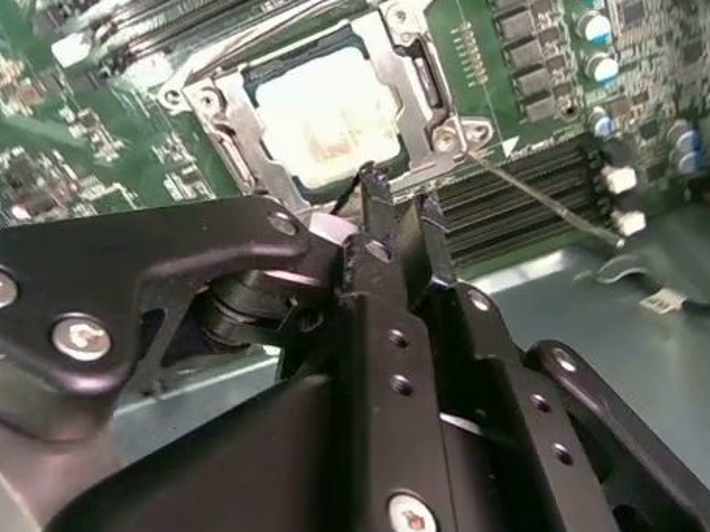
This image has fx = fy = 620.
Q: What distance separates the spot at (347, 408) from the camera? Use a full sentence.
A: Measured from the camera, the spot at (347, 408) is 3.0 inches away.
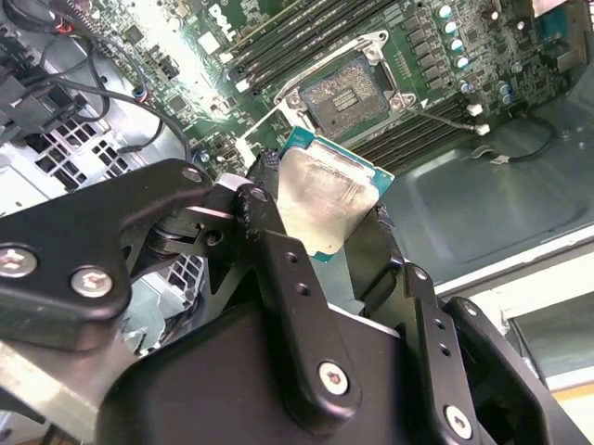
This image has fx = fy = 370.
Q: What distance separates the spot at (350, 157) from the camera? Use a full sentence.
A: Measured from the camera, the spot at (350, 157) is 5.5 inches away.
